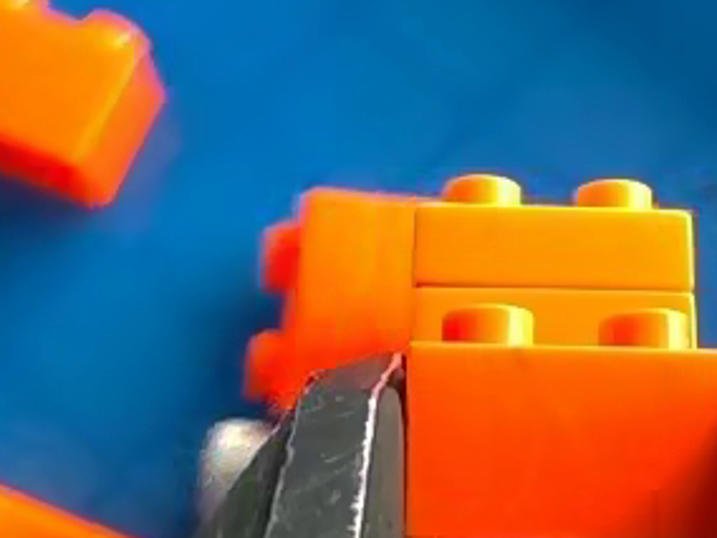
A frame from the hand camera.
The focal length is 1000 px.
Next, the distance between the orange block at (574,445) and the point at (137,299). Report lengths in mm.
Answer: 86
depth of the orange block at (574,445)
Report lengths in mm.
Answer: 91
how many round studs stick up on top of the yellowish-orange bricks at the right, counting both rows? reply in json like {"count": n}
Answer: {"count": 4}
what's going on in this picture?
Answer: a close-up of bright orange toy building bricks on a blue surface, with a dark gripper finger poking in from the bottom.
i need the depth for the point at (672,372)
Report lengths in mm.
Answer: 91
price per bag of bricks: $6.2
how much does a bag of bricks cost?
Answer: $6.2 per bag
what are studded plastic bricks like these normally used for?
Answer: building toy models
